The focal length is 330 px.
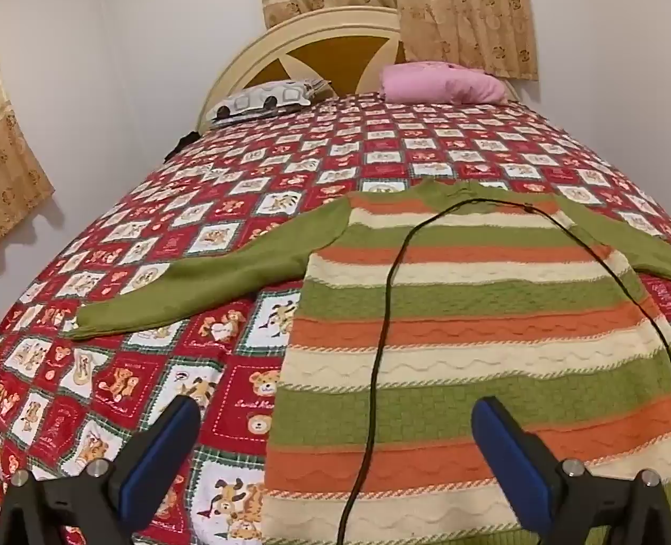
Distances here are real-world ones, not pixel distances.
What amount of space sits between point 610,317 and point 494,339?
0.470ft

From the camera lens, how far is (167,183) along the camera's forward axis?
0.875m

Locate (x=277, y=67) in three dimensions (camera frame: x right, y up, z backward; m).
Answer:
(-0.317, 1.159, -1.549)

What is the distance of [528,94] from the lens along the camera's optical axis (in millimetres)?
1446

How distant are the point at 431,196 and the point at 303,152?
0.446 meters

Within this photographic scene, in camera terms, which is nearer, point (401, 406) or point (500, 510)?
point (500, 510)

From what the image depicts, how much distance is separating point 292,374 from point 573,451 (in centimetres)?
22.8

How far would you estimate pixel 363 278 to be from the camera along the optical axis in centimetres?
34.3

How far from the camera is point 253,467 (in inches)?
7.99

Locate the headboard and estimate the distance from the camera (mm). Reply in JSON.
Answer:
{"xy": [342, 50], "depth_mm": 1456}

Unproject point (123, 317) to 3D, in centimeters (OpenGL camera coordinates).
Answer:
(-28.0, -5.3, -36.3)

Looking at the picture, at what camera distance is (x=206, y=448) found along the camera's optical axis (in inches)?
8.56

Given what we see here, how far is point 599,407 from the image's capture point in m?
0.175

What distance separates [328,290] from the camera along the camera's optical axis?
331mm

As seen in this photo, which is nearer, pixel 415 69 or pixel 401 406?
pixel 401 406

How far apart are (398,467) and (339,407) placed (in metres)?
0.064

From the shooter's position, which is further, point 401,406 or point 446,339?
point 446,339

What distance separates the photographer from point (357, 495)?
0.569ft

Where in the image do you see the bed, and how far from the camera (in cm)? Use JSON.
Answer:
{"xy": [140, 368], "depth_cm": 29.7}
